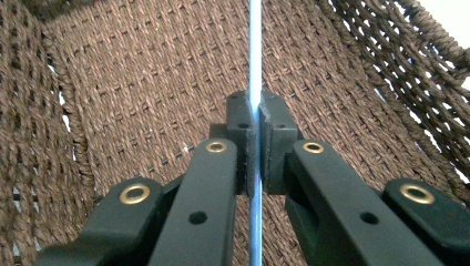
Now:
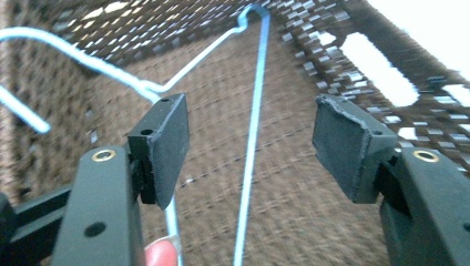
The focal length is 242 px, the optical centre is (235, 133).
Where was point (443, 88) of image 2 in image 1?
out of view
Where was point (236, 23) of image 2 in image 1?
out of view
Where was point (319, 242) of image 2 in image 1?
hidden
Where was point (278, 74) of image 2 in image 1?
[290, 12]
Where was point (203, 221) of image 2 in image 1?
hidden
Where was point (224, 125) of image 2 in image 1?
[225, 79]
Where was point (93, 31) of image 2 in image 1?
out of view
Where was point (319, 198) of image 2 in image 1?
hidden
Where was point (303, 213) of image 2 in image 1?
hidden
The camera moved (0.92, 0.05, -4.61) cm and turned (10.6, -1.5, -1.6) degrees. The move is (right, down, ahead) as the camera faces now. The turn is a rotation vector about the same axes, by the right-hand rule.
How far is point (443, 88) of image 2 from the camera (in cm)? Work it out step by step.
Same point in image 1: out of view, so can't triangulate
Depth by eye ~ 16.0 cm
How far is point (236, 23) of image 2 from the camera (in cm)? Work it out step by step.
Same point in image 1: out of view, so can't triangulate
Depth by eye ~ 32.4 cm
